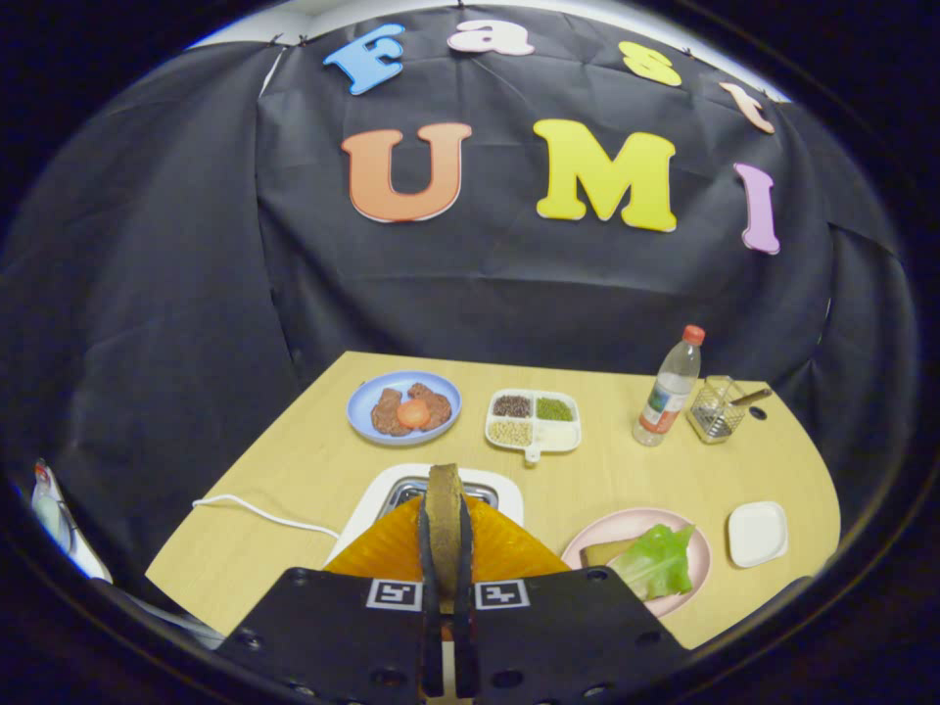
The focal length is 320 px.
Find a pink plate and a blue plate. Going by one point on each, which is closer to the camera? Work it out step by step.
Pink plate: at (623, 525), depth ≈ 29.8 cm
Blue plate: at (396, 380), depth ≈ 61.4 cm
Depths: 29.8 < 61.4
Closer: pink plate
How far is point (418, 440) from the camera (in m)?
0.47
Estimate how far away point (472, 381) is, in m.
0.66
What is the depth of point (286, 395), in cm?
81.4
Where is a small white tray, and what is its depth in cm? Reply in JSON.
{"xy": [552, 434], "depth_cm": 47.4}
